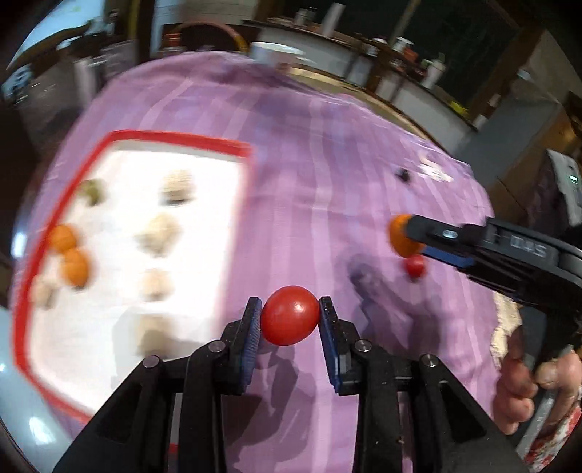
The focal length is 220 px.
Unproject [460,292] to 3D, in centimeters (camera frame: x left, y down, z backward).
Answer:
(-26.3, 7.3, -26.6)

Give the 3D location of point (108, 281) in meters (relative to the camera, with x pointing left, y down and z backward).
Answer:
(0.161, 0.032, -0.148)

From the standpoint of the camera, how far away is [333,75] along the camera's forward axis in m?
0.742

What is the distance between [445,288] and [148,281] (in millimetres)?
351

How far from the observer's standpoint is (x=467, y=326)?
238mm

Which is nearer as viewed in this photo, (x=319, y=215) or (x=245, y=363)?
(x=245, y=363)

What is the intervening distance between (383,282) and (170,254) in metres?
0.220

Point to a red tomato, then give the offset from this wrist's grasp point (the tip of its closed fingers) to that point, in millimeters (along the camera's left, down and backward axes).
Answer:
(290,314), offset (0, -1, 25)

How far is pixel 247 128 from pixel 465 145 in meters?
1.973

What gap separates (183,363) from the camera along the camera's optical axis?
66 millimetres

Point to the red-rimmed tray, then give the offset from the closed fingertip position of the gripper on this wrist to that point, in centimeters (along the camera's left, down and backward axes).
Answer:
[175,140], offset (14.0, -16.2, -9.5)

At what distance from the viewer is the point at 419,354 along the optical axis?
19.5 cm

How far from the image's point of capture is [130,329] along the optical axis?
138mm

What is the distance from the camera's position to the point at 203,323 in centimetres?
16.2

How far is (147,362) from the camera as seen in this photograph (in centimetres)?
6.1

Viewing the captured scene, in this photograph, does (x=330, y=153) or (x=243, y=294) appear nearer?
(x=243, y=294)

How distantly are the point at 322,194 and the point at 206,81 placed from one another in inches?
12.62

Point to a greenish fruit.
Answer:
(92, 191)

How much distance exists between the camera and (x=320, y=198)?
261 millimetres

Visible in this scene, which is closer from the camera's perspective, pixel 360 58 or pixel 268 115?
pixel 268 115
